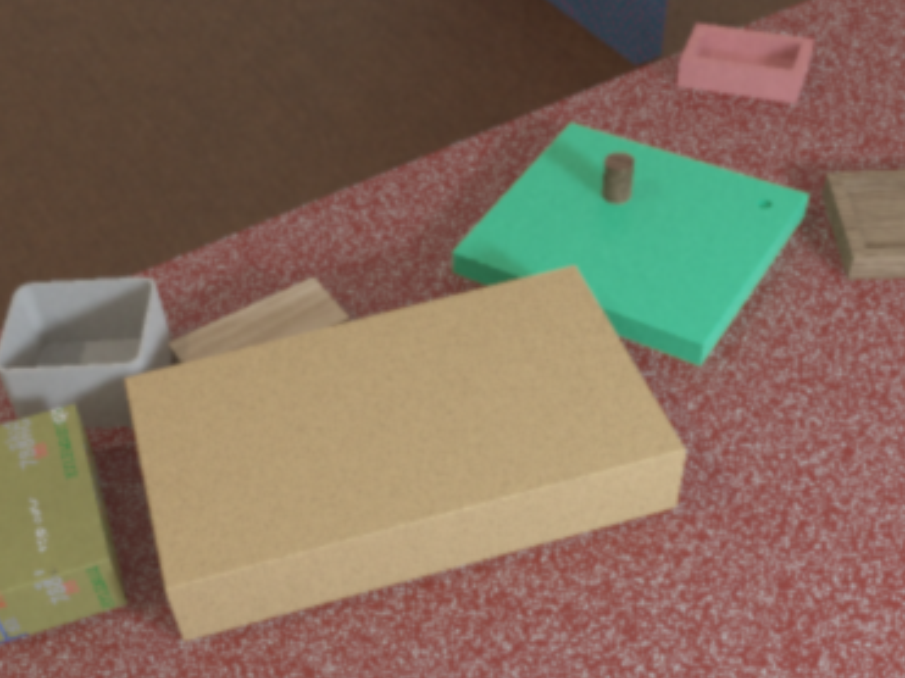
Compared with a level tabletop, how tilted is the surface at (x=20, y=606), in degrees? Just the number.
90
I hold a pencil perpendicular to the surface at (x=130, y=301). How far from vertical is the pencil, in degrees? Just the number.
90
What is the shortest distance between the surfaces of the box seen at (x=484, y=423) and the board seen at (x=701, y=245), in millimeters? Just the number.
4
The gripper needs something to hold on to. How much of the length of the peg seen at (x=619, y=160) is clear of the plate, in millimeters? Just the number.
24
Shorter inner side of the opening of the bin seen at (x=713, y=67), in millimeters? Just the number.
33
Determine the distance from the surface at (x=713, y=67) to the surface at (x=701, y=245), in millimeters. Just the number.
176
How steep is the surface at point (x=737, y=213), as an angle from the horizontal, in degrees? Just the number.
0
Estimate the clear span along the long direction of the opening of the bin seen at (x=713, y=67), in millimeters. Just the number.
64
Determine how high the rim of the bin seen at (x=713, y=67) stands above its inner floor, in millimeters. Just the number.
13
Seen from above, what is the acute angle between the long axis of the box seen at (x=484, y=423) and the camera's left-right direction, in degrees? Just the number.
18
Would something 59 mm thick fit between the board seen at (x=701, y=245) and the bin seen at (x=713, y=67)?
Yes.
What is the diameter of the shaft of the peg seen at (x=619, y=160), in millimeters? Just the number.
17
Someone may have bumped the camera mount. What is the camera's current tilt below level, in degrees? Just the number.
44
